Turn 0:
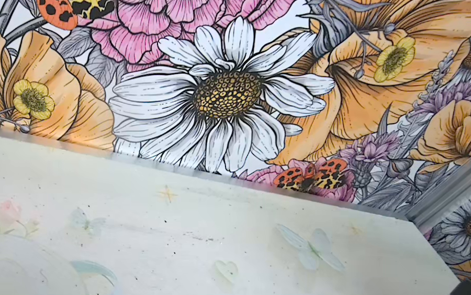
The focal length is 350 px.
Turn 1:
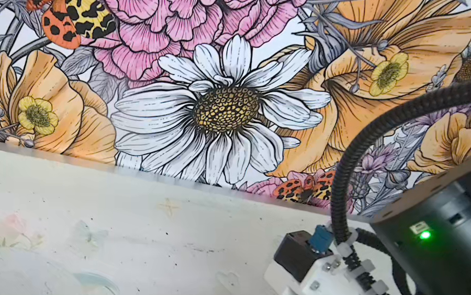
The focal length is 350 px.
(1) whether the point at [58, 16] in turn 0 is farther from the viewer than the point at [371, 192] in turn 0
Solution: No.
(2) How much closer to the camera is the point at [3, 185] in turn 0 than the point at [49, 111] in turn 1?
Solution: 103 millimetres.
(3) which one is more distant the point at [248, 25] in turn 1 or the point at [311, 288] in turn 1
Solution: The point at [248, 25] in turn 1.
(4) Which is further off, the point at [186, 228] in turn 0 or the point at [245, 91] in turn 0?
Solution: The point at [245, 91] in turn 0.
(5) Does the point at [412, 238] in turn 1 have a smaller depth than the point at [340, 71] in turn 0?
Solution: Yes.
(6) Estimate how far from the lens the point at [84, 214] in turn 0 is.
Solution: About 413 millimetres.
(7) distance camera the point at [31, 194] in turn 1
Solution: About 413 millimetres.
